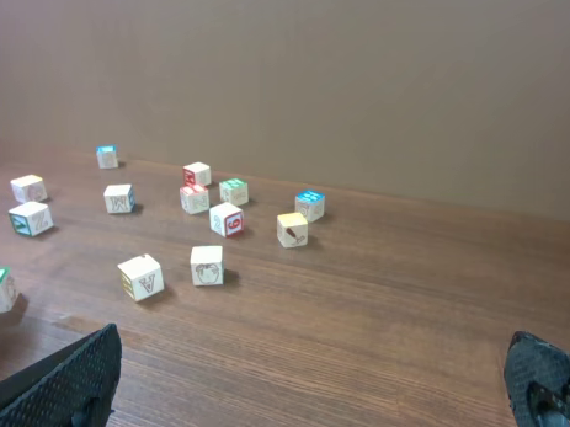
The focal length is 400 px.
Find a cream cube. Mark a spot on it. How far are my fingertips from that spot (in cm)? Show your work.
Where the fingertips would meet: pixel (313, 350), depth: about 9.5 cm
Cream cube: pixel (140, 268), depth: about 38.2 cm
Ahead = object depth - fingertip depth = 38.2 - 9.5 = 28.7 cm
Right of the fingertips: about -16.6 cm
Down from the fingertips: about 2.7 cm
Distance = sqrt(ahead^2 + right^2 + down^2) = sqrt(28.7^2 + (-16.6)^2 + 2.7^2) = 33.3 cm
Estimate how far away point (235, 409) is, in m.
0.284
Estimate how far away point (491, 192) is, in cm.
59.1
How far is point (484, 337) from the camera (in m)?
0.357
